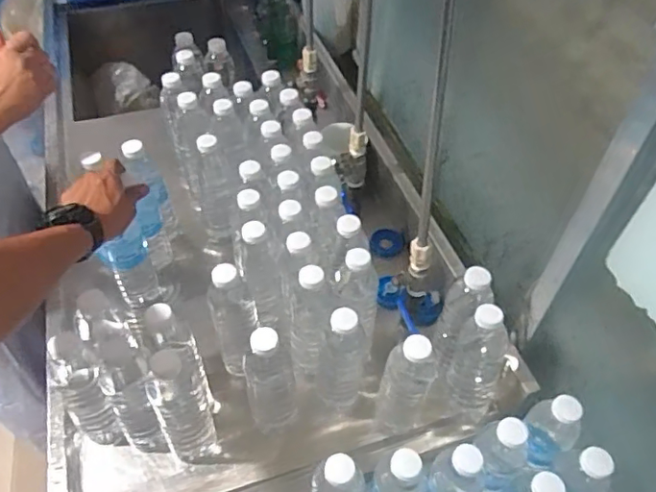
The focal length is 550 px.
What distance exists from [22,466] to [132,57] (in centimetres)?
122.7

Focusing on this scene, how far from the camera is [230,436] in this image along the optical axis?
0.759 meters

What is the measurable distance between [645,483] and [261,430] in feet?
1.543

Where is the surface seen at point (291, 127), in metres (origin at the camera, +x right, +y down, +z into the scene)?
(-0.059, -0.191, 0.889)

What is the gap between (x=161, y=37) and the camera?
5.348 feet

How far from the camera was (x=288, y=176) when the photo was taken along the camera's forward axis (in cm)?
80.5

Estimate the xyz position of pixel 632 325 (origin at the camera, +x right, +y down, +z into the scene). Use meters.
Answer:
(0.345, 0.090, 0.625)

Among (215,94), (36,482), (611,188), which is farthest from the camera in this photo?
(36,482)

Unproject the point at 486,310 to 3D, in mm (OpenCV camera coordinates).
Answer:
(188, 77, 657)

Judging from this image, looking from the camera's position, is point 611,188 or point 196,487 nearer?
point 611,188

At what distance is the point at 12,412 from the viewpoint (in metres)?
1.239

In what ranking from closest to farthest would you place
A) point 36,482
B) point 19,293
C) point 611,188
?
point 19,293 → point 611,188 → point 36,482

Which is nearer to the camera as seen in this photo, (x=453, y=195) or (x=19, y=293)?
(x=19, y=293)

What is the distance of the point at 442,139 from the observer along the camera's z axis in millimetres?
961

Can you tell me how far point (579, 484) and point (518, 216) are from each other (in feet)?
1.245

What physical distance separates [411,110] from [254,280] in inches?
20.33

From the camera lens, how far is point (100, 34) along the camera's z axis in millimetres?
1612

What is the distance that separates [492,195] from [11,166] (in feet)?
2.978

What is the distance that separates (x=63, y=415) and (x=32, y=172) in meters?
1.315

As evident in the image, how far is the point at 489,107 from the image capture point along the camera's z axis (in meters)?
0.885

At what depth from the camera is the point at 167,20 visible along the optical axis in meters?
1.593

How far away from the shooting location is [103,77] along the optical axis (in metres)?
1.461

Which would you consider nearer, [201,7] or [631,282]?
[631,282]
